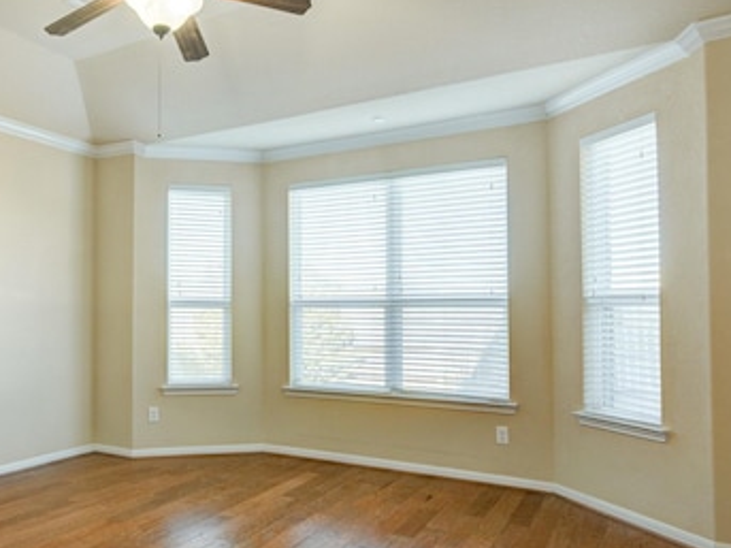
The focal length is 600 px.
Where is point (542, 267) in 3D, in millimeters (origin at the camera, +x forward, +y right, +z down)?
(4564, 1179, -29)

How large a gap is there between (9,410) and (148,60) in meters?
2.84

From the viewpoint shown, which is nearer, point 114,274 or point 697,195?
point 697,195

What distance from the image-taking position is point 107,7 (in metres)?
2.51

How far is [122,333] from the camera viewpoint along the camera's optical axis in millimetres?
4825

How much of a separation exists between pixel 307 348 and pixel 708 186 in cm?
298

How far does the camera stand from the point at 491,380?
4.66 meters

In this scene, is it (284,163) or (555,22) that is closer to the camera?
(555,22)

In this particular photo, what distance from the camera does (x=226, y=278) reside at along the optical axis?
5206mm

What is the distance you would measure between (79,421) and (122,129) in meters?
2.54

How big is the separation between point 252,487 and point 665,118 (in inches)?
134

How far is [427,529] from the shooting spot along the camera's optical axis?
3.53 meters

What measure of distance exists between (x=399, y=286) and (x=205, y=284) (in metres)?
1.67

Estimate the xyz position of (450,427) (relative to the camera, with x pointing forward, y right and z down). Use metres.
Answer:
(4.72, 0.60, 1.18)

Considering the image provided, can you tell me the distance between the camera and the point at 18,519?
125 inches

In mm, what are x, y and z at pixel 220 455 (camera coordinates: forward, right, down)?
(5001, -1273, 1588)

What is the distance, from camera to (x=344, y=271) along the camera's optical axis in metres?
5.13

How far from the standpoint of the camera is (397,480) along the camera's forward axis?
454 centimetres

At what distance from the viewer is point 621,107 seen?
407cm

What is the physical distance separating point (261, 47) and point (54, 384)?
3115 millimetres
